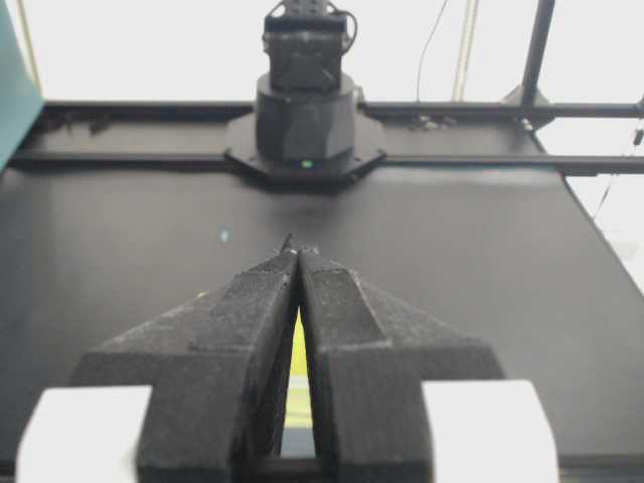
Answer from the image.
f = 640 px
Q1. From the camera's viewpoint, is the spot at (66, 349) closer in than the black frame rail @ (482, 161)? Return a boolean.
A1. True

